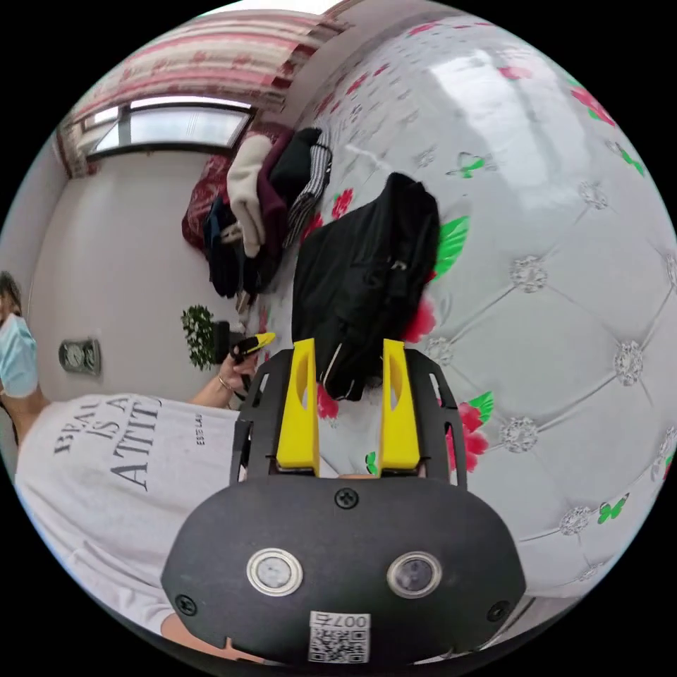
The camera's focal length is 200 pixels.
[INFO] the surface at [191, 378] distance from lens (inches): 45.8
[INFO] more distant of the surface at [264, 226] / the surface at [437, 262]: surface at [264, 226]
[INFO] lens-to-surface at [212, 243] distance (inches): 18.9
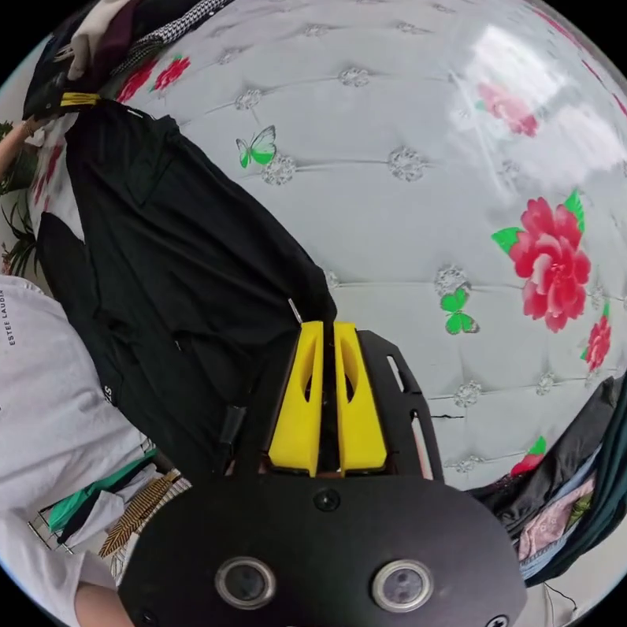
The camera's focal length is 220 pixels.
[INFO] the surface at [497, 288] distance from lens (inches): 5.8
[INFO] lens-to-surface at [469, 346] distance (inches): 6.4
